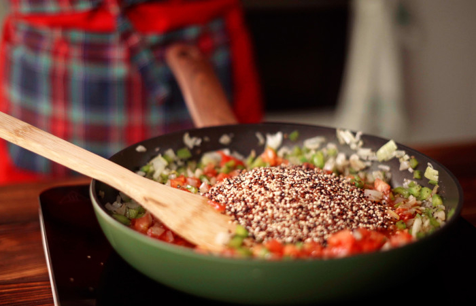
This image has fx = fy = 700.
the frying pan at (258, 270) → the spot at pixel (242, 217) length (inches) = 5
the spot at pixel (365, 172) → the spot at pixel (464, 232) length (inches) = 5
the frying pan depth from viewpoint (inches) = 20
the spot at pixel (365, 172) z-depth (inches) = 29
